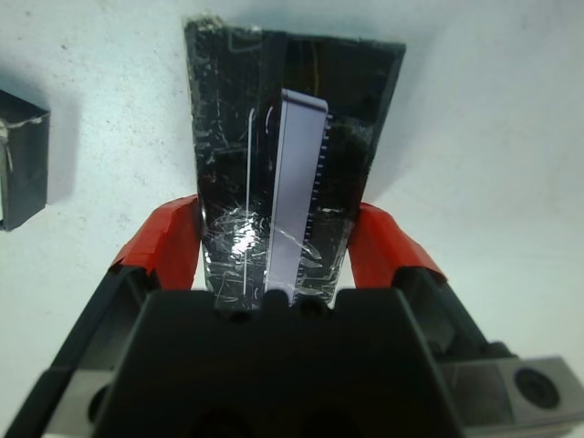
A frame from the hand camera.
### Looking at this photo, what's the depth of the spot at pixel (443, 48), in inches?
3.4 inches

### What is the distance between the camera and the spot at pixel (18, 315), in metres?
0.189 metres

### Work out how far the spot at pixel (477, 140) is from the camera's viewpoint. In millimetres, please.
100 millimetres

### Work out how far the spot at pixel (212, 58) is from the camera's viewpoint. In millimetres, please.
77 millimetres

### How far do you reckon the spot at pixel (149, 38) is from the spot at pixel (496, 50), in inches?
4.4 inches

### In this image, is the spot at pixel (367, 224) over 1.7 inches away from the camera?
yes

